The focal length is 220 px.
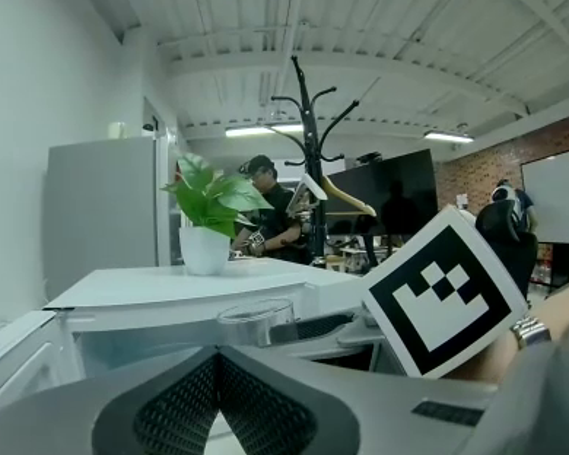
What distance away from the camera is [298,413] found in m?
0.058

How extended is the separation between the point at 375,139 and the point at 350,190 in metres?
1.955

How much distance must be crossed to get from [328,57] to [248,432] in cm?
279.6

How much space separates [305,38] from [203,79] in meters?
1.216

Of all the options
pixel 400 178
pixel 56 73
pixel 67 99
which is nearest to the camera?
pixel 56 73

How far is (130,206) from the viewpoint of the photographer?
0.674 meters

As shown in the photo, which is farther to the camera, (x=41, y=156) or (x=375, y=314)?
(x=41, y=156)

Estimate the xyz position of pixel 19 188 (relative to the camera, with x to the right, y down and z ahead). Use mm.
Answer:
(-982, -169, 448)

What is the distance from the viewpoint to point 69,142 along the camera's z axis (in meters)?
0.733

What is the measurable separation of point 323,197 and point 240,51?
2.199m

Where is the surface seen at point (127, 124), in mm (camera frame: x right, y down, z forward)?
(-1013, -727, 1159)

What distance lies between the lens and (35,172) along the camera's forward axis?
1.733ft

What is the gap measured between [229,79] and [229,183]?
2654mm

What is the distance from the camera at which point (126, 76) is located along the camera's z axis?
1.160 metres

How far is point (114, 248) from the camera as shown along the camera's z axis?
653mm

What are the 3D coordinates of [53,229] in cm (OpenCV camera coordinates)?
(-89.0, 0.0, 55.9)

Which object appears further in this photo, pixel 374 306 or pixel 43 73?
pixel 43 73

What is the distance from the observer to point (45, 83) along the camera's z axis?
0.519 m

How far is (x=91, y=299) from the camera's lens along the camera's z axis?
0.187 m

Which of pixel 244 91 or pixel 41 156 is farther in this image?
pixel 244 91

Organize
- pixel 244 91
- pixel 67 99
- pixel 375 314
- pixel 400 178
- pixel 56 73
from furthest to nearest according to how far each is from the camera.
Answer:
1. pixel 244 91
2. pixel 400 178
3. pixel 67 99
4. pixel 56 73
5. pixel 375 314

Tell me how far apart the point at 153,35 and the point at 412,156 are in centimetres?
251.6

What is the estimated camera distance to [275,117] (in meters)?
3.324
